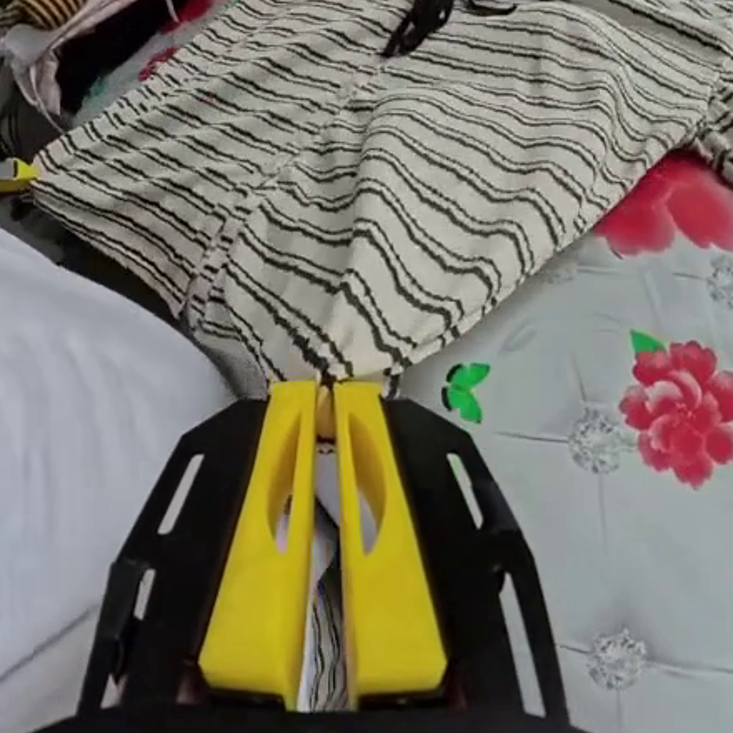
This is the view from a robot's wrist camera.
how far apart the spot at <557, 550> and the spot at <463, 354>
[1] 317 mm [2] 160 mm [3] 627 mm
2
please estimate depth for the spot at <463, 354>
[1] 254 mm [2] 520 mm [3] 178 mm [4] 364 mm
4
does the spot at <87, 728> exceed 77 mm in distance from the camera
[1] Yes [2] No
2
What's farther from the viewpoint: the spot at <653, 470> or the spot at <185, 5>?
[1] the spot at <653, 470> [2] the spot at <185, 5>
2
Tell me the distance from the viewpoint to the spot at <557, 550>.
[1] 199 mm [2] 297 mm
2
Range to the spot at <697, 174>?
[1] 498 mm [2] 711 mm [3] 349 mm
3
Are the camera and the spot at <573, 590> separated by more than 370 mm?
[1] No [2] Yes
1
